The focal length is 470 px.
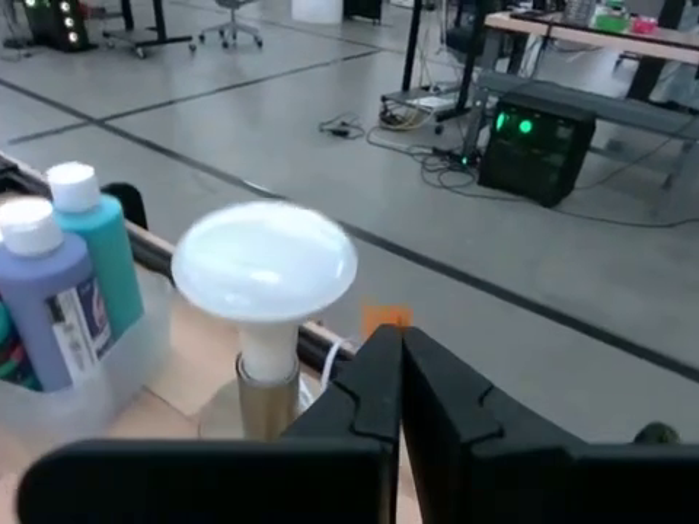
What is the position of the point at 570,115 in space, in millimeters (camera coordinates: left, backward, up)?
(-1116, -2373, 740)

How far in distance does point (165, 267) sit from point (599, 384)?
153.1cm

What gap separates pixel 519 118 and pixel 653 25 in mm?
832

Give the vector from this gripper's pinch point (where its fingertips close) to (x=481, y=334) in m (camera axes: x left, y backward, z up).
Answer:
(-0.468, -1.605, -0.243)

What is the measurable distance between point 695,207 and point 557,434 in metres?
3.362

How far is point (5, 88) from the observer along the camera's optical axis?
11.078ft

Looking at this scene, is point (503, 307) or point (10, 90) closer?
point (503, 307)

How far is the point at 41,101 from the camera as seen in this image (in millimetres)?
3230

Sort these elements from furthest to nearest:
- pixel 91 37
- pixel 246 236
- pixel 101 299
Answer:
pixel 91 37 → pixel 101 299 → pixel 246 236

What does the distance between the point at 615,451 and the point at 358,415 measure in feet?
0.116

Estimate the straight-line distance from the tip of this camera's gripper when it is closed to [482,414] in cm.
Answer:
4.5

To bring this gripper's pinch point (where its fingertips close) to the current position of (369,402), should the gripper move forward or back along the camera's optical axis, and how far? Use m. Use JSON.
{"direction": "back", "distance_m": 0.040}

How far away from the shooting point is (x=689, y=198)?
9.320ft

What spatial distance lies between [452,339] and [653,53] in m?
1.767

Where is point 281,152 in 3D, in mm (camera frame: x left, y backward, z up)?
(413, -2911, 673)

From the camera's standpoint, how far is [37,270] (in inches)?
10.35

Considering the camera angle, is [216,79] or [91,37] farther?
[91,37]

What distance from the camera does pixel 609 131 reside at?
10.906 feet

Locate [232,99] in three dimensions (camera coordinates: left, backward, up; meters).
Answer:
(0.888, -3.606, 1.232)

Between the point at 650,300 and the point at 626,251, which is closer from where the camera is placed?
the point at 650,300

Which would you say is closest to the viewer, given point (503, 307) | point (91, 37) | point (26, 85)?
point (503, 307)

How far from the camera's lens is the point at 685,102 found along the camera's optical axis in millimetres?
2849

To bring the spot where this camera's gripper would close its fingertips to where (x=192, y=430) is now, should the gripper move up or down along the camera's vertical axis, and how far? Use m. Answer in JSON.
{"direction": "down", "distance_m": 0.103}

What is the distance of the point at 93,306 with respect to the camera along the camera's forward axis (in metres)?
0.296

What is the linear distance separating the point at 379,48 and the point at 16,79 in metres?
3.465

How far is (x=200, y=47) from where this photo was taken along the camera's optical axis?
484.8 centimetres

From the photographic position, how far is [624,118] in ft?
8.008
